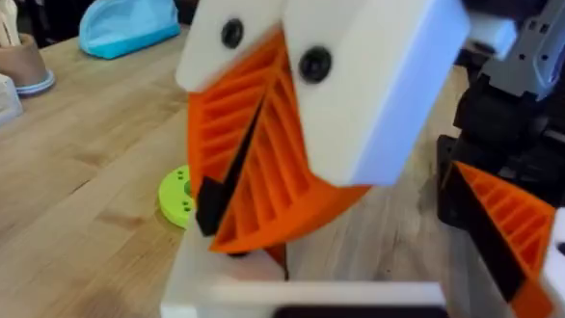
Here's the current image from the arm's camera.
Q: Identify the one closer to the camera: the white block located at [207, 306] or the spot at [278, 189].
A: the white block located at [207, 306]
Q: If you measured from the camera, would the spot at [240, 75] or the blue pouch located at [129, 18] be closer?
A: the spot at [240, 75]
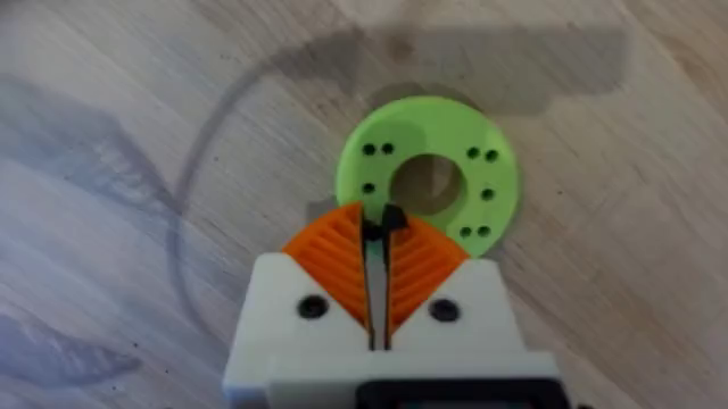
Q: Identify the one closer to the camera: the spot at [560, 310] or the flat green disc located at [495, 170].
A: the flat green disc located at [495, 170]
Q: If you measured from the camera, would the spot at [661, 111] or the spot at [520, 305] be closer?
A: the spot at [661, 111]
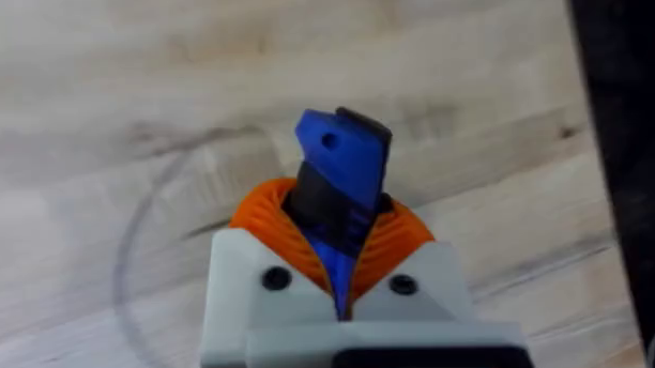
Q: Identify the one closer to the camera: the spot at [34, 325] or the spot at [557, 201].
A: the spot at [34, 325]
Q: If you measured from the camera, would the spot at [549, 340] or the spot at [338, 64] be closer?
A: the spot at [338, 64]
